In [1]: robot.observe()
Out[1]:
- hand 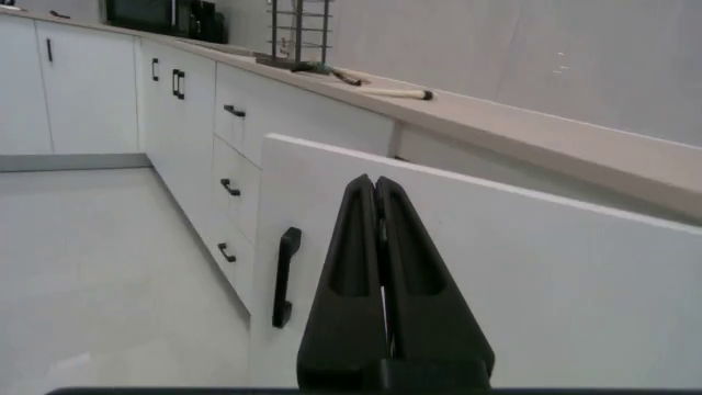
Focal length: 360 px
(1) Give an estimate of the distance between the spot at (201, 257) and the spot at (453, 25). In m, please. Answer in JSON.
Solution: {"estimate_m": 1.27}
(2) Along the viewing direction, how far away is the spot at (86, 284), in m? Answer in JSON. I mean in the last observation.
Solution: {"estimate_m": 1.22}
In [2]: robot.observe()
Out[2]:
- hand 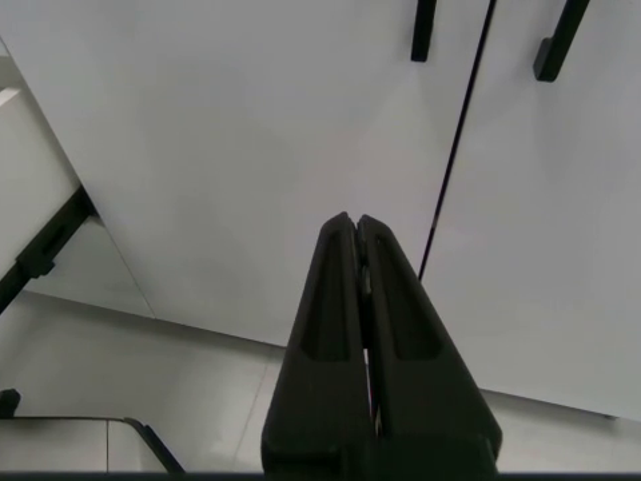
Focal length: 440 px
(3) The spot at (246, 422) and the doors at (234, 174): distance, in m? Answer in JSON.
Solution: {"estimate_m": 0.45}
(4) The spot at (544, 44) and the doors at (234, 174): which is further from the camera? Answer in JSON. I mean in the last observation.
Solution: {"estimate": "doors at (234, 174)"}
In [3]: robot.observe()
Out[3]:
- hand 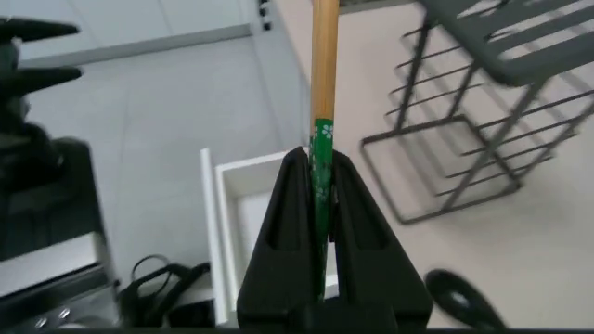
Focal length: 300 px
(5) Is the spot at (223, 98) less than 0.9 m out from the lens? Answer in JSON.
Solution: {"estimate": false}
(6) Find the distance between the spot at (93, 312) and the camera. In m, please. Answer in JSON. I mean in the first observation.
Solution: {"estimate_m": 1.10}
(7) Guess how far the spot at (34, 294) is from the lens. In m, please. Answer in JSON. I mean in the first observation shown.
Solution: {"estimate_m": 1.14}
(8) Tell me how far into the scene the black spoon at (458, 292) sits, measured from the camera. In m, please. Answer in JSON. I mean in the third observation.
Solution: {"estimate_m": 0.27}
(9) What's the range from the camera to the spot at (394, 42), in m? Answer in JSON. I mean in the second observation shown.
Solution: {"estimate_m": 0.28}
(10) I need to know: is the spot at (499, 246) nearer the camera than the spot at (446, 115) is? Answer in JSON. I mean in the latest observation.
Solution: {"estimate": true}
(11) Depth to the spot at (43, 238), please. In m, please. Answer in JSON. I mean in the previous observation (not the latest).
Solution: {"estimate_m": 0.48}
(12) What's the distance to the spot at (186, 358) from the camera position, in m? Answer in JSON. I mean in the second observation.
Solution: {"estimate_m": 0.76}
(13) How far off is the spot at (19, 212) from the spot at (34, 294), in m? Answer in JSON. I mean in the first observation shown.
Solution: {"estimate_m": 0.70}
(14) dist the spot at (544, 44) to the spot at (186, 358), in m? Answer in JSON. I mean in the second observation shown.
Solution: {"estimate_m": 0.70}
